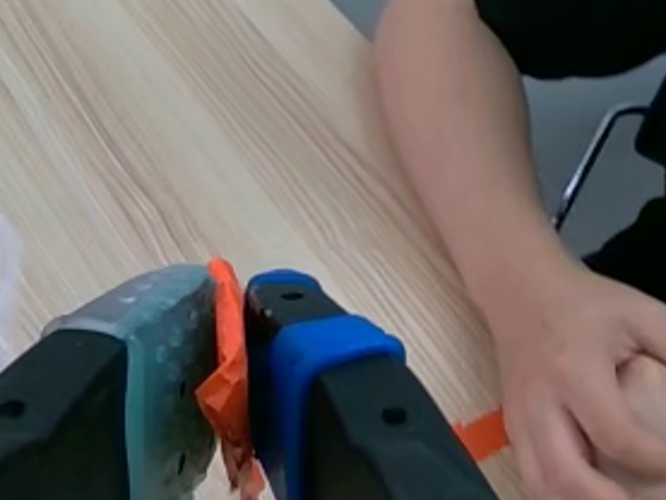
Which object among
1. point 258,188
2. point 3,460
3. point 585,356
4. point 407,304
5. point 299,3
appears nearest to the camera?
point 3,460

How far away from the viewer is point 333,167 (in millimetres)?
605

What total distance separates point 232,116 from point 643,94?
0.419 meters

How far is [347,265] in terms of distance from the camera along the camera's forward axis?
0.550 m

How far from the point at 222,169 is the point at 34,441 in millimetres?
512

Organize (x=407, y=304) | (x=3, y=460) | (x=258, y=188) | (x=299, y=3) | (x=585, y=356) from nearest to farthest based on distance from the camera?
(x=3, y=460) → (x=585, y=356) → (x=407, y=304) → (x=258, y=188) → (x=299, y=3)

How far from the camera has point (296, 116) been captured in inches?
24.83

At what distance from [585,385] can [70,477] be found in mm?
367

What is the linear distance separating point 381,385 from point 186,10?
24.94 inches

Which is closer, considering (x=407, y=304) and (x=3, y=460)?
(x=3, y=460)

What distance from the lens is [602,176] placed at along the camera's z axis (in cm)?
89.1

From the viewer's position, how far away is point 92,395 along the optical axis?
9.2 centimetres

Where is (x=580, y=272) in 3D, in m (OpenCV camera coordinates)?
(0.127, 0.012, 0.484)

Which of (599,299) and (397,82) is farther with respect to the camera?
(397,82)

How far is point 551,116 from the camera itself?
900mm

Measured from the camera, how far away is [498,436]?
0.487 meters

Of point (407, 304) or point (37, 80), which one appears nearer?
point (407, 304)

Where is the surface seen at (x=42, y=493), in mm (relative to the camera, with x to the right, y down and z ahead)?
(-26, 22, 83)

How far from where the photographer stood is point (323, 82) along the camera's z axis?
65.9 centimetres

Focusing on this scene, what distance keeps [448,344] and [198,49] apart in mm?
285

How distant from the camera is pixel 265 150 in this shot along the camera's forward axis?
23.77 inches

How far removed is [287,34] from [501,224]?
0.255 meters

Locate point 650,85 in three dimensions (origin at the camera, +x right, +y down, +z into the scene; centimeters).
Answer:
(28.3, -14.7, 84.7)
